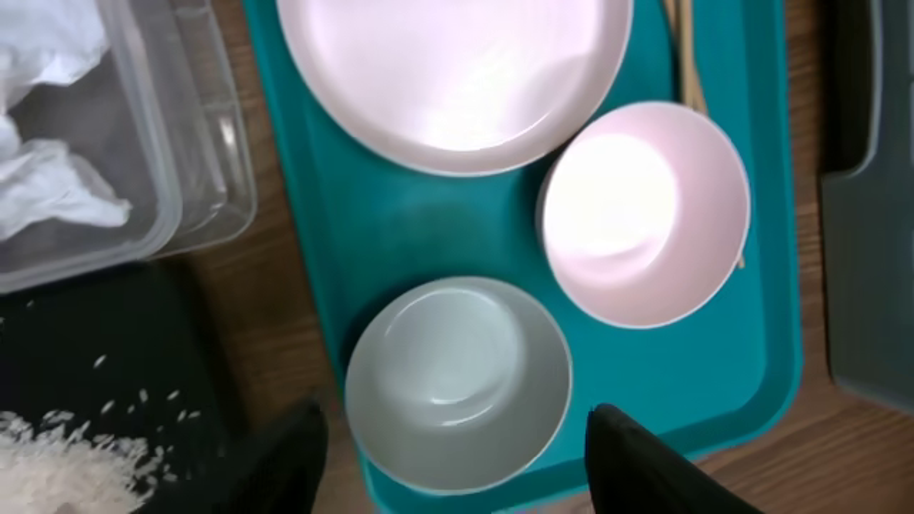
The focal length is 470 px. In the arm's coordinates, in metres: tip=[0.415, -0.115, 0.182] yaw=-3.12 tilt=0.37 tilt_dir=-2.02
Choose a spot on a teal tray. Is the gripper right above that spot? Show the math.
Teal tray: pixel (402, 227)
Spot straight below the gripper: (404, 274)
Gap right in the image ≈ -0.001 m
Gap up in the image ≈ 0.028 m
Image right, in the arm's axes = (cos(yaw), sin(yaw)) = (cos(-3.12), sin(-3.12)) = (-1.000, -0.022)
Image up, in the arm's axes = (-sin(yaw), cos(yaw)) = (0.022, -1.000)
Move = gap right · image right + gap up · image up = -0.001 · (-1.000, -0.022) + 0.028 · (0.022, -1.000) = (0.002, -0.028) m
Target = tip + move = (0.415, -0.115) + (0.002, -0.028) = (0.417, -0.143) m
Distance to move = √(0.002² + (-0.028)²) = 0.028 m
Lined up (within 0.02 m)? 0.028 ≥ 0.02, so no
